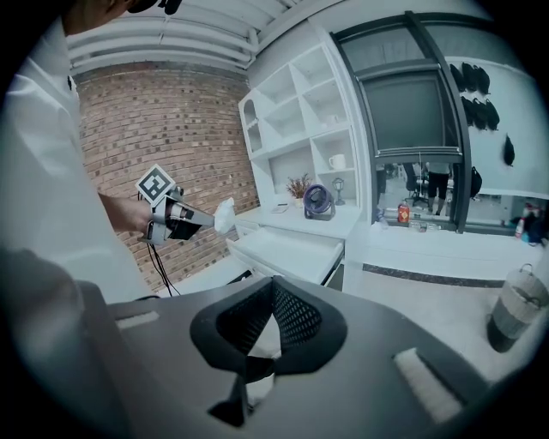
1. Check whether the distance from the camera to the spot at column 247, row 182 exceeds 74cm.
Yep.
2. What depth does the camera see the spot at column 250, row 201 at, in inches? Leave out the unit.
57.1
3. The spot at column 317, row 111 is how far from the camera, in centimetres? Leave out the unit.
84.8
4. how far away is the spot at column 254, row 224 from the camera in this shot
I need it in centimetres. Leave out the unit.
96.2
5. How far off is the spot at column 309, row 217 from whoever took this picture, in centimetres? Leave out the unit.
76.3
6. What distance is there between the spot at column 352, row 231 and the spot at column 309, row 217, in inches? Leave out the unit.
10.7
